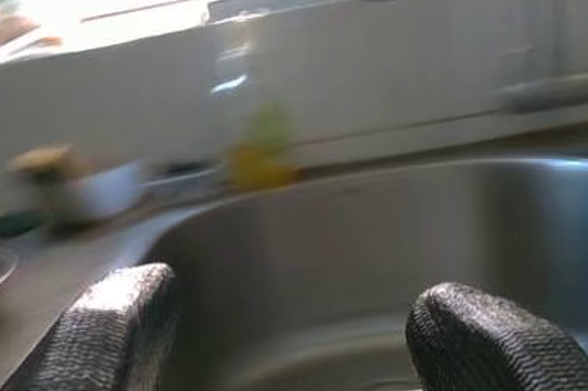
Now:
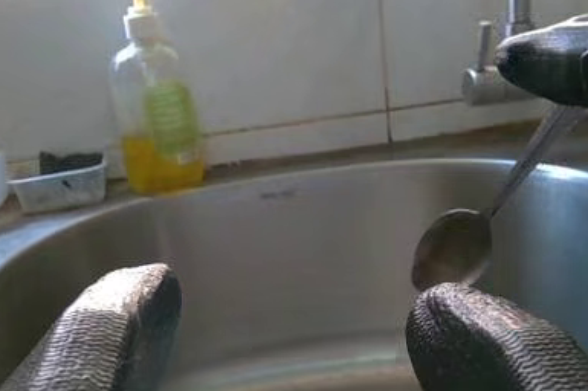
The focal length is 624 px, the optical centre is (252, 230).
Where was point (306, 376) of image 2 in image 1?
[379, 339]
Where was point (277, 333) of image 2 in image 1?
[354, 304]
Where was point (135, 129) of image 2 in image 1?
[241, 140]
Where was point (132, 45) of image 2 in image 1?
[238, 76]
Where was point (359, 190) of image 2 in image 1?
[422, 186]
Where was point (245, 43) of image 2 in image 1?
[327, 70]
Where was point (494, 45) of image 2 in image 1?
[537, 64]
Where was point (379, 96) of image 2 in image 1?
[439, 110]
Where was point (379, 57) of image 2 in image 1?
[438, 77]
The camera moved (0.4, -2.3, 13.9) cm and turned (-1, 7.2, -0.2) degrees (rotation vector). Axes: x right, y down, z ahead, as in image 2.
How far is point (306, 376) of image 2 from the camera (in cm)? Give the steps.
Match in image 1: (379, 339)
Lens distortion: small
Without the rotation = (379, 339) rotated by (1, -7.2, 0.2) degrees = (298, 326)
Shift in y = 326 - 376 = -50 px
Pixels from centre = 326 - 230 = 96 px
Depth = (focal length * move down - pixels from centre * move ahead) / shift = (624 * (-2.3) - 96 * 13.9) / (-50) = (-1435.2 - 1334.4) / (-50) = -2769.6 / (-50) = 55.4 cm
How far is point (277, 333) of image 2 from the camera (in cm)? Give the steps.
Match in image 1: (354, 304)
Lens distortion: small
Without the rotation = (354, 304) rotated by (1, -7.2, 0.2) degrees = (274, 292)
Shift in y = 292 - 333 = -41 px
Pixels from centre = 292 - 230 = 62 px
Depth = (focal length * move down - pixels from centre * move ahead) / shift = (624 * (-2.3) - 62 * 13.9) / (-41) = (-1435.2 - 861.8) / (-41) = -2297 / (-41) = 56.0 cm
